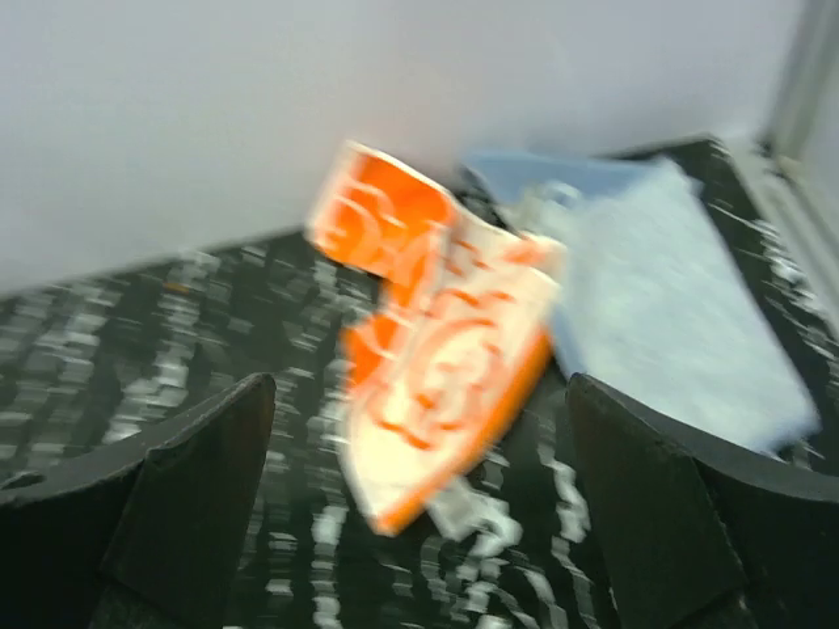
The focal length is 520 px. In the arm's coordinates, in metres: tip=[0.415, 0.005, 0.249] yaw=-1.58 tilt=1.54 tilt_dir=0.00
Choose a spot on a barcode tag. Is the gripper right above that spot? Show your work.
Barcode tag: pixel (455, 507)
Spot straight below the gripper: (519, 572)
Offset right in the picture ≈ -0.040 m
Offset up in the picture ≈ 0.045 m
Picture right, in the arm's axes = (cos(yaw), sin(yaw)) = (cos(-1.58), sin(-1.58)) = (-0.009, -1.000)
Picture up, in the arm's axes = (-sin(yaw), cos(yaw)) = (1.000, -0.009)
Move = offset right × picture right + offset up × picture up = -0.040 × (-0.009, -1.000) + 0.045 × (1.000, -0.009) = (0.045, 0.040) m
Goal = tip + move = (0.415, 0.005) + (0.045, 0.040) = (0.460, 0.045) m
Distance to move = √(0.045² + 0.040²) = 0.060 m
Lined up (within 0.02 m)? 0.060 ≥ 0.02, so no
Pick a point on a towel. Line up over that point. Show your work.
Towel: pixel (450, 354)
Spot straight below the gripper: (519, 572)
Offset right in the picture ≈ -0.036 m
Offset up in the picture ≈ 0.165 m
Picture right, in the arm's axes = (cos(yaw), sin(yaw)) = (cos(-1.58), sin(-1.58)) = (-0.009, -1.000)
Picture up, in the arm's axes = (-sin(yaw), cos(yaw)) = (1.000, -0.009)
Move = offset right × picture right + offset up × picture up = -0.036 × (-0.009, -1.000) + 0.165 × (1.000, -0.009) = (0.165, 0.035) m
Goal = tip + move = (0.415, 0.005) + (0.165, 0.035) = (0.580, 0.040) m
Distance to move = √(0.165² + 0.035²) = 0.169 m
Already lined up (within 0.02 m)? 0.169 ≥ 0.02, so no
